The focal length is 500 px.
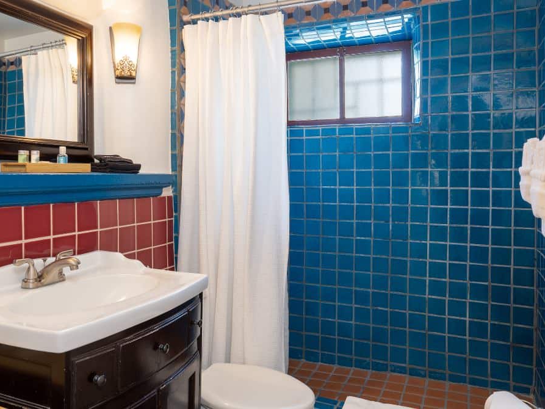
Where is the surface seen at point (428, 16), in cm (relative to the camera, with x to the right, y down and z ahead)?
(81, -99, 276)

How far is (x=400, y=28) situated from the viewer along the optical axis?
2.88 metres

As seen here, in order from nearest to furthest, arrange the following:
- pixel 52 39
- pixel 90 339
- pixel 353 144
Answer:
pixel 90 339 < pixel 52 39 < pixel 353 144

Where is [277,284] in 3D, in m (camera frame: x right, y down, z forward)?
(0.02, 0.37, 2.34)

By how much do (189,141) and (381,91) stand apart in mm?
1269

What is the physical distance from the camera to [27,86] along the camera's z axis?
1708mm

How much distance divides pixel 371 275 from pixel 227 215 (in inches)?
41.6

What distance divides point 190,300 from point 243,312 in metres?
0.78

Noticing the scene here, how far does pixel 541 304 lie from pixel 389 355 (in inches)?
32.8

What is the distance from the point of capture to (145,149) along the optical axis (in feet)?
7.68

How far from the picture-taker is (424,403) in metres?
2.64

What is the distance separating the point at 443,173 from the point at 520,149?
36cm

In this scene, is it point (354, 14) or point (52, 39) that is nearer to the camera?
point (52, 39)

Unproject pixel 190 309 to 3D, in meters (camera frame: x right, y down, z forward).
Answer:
(-0.26, 0.33, 1.57)

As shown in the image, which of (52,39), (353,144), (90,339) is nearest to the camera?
(90,339)

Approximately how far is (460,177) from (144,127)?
165 cm

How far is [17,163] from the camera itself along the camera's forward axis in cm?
158

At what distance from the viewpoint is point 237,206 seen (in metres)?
2.32

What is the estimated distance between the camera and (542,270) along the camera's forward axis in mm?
2501

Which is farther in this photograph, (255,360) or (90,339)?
(255,360)

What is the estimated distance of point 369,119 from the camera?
3025mm

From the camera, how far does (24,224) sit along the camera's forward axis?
62.8 inches
